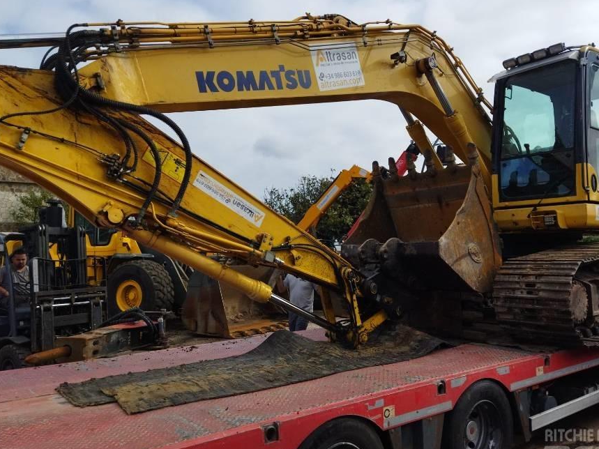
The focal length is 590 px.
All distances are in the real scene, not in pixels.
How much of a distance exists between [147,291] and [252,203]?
6496 mm

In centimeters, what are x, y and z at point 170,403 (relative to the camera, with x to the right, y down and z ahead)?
(-78, 108, 363)

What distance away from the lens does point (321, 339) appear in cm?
595

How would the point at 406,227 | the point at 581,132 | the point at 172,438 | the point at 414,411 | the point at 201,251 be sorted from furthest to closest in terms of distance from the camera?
the point at 406,227 → the point at 581,132 → the point at 201,251 → the point at 414,411 → the point at 172,438

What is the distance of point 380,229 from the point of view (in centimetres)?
653

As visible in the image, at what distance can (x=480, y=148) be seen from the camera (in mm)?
6160

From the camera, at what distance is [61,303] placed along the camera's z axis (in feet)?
26.1

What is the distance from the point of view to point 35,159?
12.6ft

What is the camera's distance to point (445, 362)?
15.1 feet

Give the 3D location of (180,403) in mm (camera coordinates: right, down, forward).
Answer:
(-720, 1081, 3636)

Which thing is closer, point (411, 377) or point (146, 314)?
point (411, 377)

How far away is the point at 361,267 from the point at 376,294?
0.30 meters

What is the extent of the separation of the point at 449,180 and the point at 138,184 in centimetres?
311

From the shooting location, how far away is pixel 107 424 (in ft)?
10.8

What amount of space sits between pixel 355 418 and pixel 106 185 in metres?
2.25

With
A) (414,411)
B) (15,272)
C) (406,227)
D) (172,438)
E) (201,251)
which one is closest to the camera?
(172,438)

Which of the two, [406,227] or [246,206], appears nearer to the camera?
[246,206]

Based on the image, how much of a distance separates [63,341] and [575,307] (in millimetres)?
5431

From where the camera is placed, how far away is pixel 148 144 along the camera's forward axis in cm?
423

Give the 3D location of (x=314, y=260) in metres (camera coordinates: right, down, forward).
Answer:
(0.13, 0.31, 5.07)

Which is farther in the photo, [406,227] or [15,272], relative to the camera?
[15,272]

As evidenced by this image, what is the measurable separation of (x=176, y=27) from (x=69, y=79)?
0.89 meters

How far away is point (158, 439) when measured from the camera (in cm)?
295
